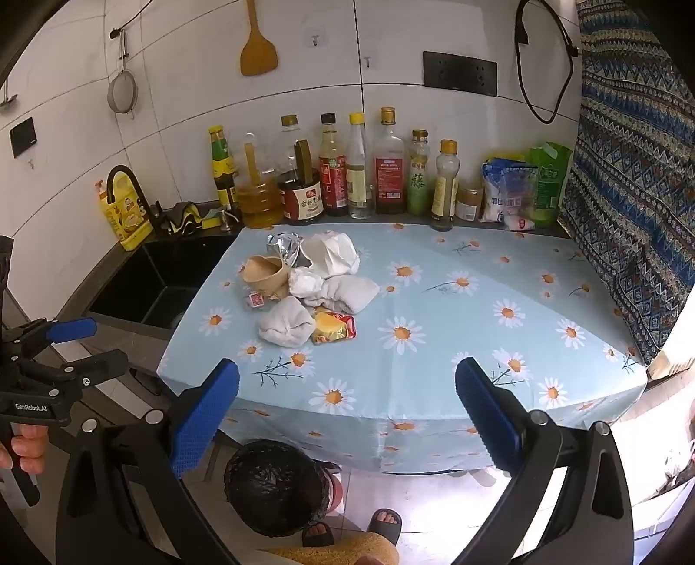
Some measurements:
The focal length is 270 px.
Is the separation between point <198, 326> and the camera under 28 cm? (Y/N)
N
